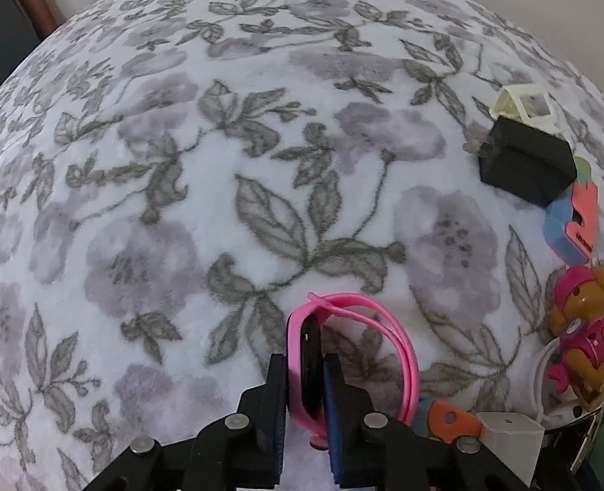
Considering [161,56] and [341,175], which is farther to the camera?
[161,56]

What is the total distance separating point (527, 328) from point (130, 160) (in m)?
0.256

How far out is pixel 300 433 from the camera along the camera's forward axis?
11.6 centimetres

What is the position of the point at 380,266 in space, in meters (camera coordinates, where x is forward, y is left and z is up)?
(0.142, -0.037, -0.009)

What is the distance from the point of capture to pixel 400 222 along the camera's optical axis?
0.490 ft

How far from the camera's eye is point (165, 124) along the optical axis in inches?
7.06

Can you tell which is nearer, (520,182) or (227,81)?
(520,182)

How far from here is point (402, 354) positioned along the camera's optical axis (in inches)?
4.53

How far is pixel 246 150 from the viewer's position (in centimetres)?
16.7

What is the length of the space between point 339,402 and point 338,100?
0.567ft

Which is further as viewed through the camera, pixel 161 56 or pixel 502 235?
pixel 161 56

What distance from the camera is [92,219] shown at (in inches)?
6.19

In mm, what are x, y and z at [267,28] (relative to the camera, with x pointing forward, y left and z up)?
(219, 30, 194)

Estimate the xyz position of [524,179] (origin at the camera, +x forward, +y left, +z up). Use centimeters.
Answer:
(13.9, -12.7, 4.3)

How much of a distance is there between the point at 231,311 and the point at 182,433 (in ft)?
0.212

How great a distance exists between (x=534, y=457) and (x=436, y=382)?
2.41 inches

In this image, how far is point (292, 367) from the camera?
10.3cm

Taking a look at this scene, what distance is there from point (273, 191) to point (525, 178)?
0.470 feet

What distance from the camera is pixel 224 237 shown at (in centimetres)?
14.9

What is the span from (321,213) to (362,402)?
0.095 meters

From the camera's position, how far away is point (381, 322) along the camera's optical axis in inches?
5.16

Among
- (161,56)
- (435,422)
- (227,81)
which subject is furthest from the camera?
(161,56)

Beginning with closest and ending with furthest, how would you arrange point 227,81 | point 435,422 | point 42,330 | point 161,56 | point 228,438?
point 228,438 < point 435,422 < point 42,330 < point 227,81 < point 161,56
